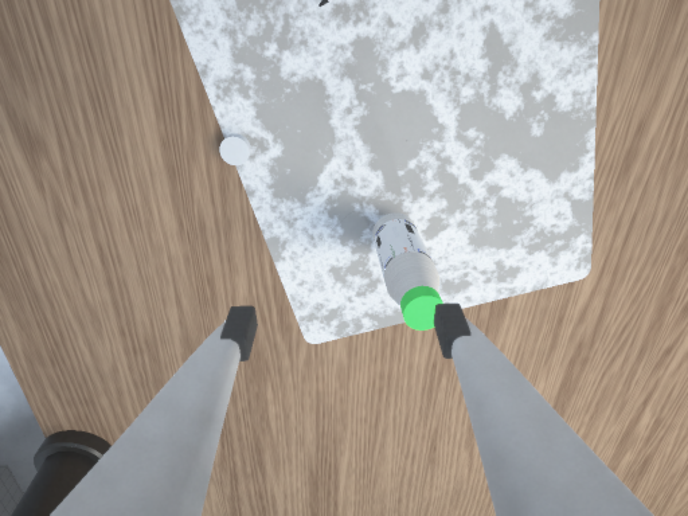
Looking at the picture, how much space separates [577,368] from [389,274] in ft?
1.111

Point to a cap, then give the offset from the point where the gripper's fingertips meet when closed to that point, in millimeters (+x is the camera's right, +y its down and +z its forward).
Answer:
(235, 149), offset (-92, -111, 208)

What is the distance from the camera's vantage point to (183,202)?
390 millimetres

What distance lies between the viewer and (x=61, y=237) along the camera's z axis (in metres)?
0.400

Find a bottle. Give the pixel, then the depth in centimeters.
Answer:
(407, 269), 32.1 centimeters

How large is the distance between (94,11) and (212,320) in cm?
29.0

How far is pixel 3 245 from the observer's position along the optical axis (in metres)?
0.400

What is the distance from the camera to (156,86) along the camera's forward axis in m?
0.342

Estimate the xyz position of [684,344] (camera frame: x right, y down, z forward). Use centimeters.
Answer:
(41.1, 10.5, 51.4)

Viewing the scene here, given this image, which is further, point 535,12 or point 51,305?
point 51,305

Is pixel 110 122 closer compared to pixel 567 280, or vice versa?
pixel 110 122

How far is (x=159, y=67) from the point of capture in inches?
13.21

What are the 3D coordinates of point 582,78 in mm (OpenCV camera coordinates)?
(200, -151, 358)

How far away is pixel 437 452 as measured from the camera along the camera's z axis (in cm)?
58.4

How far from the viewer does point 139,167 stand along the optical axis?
37.2cm

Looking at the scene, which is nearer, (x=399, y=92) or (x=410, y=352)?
(x=399, y=92)

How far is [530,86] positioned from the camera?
14.11 inches

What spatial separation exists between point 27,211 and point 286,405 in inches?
13.39

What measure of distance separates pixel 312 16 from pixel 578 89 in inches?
9.06
